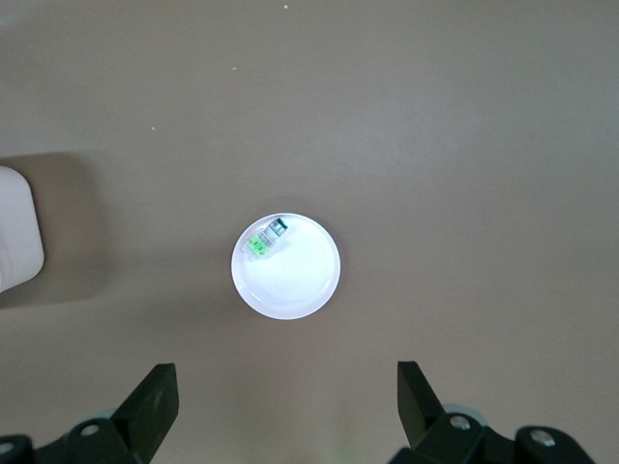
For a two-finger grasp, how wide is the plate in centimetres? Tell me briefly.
About 18.5 cm, judging by the image.
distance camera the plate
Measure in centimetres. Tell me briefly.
Around 65.4 cm.
